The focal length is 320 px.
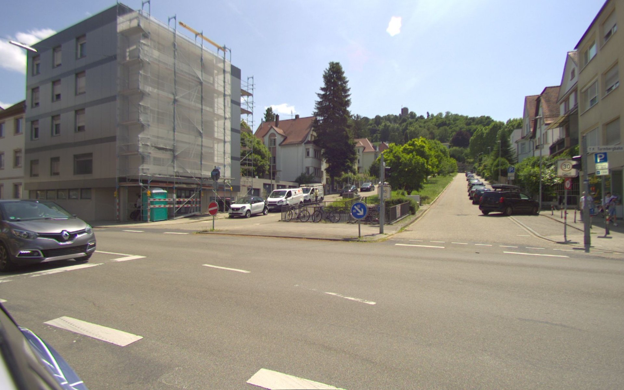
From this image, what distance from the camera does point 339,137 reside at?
52447mm

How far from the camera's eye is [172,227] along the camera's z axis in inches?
746

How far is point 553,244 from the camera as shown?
10958 mm

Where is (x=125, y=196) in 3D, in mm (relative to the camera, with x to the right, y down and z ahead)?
(-12720, 165, 22698)

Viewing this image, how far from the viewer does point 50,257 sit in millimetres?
7590

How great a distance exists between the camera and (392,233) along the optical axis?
576 inches

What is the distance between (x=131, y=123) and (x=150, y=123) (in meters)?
1.14

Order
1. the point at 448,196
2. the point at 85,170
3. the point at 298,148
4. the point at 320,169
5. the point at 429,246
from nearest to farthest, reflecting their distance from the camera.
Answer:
the point at 429,246 < the point at 85,170 < the point at 448,196 < the point at 298,148 < the point at 320,169

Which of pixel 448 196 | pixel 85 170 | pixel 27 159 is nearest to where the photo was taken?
pixel 85 170

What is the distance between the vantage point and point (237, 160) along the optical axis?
3285cm

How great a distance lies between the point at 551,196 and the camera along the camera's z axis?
27474 millimetres

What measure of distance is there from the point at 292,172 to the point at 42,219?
46.1m

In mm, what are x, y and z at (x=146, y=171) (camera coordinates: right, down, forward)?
(-11136, -1524, 22433)

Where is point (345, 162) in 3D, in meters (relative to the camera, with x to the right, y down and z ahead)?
(6.33, -5.02, 52.88)

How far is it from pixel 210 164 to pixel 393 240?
18776 mm

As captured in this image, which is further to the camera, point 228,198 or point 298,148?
point 298,148

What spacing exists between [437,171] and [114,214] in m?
31.1

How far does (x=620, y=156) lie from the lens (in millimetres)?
17279

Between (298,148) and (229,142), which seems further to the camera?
(298,148)

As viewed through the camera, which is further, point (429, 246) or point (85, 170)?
point (85, 170)

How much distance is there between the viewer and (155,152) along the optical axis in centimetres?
2474

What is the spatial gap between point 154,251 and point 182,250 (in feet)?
2.61

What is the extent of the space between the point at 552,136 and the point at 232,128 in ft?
134
